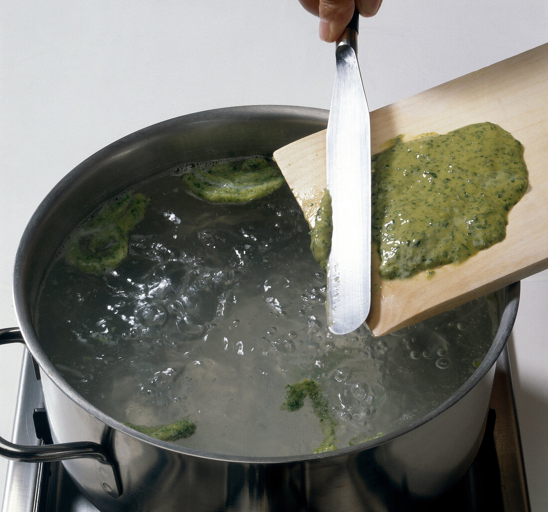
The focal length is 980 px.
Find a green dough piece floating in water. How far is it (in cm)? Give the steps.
Position in the image: (234, 181)
Endpoints: (186, 184), (283, 177)
Size in the image = √((283 - 186)² + (184 - 177)²) = 97 px
Physical size ≈ 5.9 cm
Distance from the camera = focal length · physical size / size in the image = 980 · 5.9 / 97 = 59.6 cm
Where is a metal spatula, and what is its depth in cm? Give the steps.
Position in the image: (348, 192)
Endpoints: (348, 332), (355, 12)
Size in the image = √((355 - 348)² + (332 - 12)²) = 320 px
Physical size ≈ 16.0 cm
Distance from the camera = focal length · physical size / size in the image = 980 · 16.0 / 320 = 49.0 cm
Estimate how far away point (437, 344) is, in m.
0.521
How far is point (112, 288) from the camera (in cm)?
55.0
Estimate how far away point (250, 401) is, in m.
0.493
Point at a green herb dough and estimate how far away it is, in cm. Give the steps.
Position in the image: (444, 197)
Endpoints: (321, 262), (518, 142)
Size in the image = √((518 - 321)² + (262 - 142)²) = 231 px
Physical size ≈ 11.6 cm
Distance from the camera = focal length · physical size / size in the image = 980 · 11.6 / 231 = 49.2 cm
